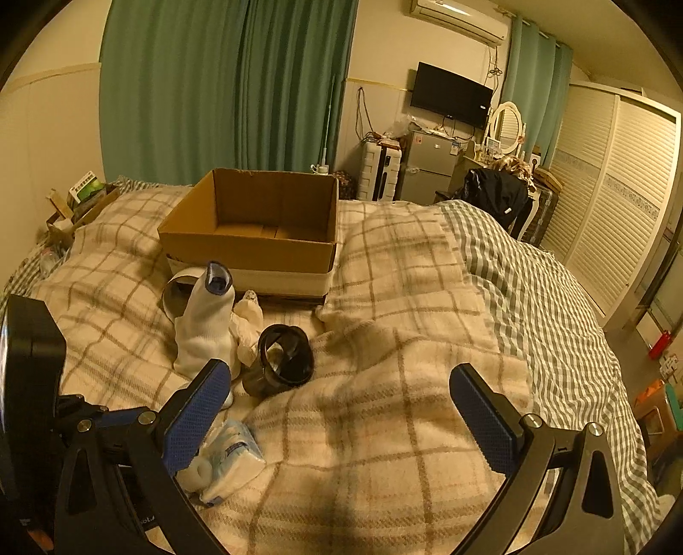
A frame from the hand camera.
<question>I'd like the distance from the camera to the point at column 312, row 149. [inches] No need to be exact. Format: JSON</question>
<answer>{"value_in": 82}</answer>
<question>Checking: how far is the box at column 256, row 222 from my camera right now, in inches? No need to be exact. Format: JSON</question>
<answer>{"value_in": 18}</answer>
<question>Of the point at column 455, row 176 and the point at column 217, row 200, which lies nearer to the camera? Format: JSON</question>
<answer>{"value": "point at column 217, row 200"}</answer>
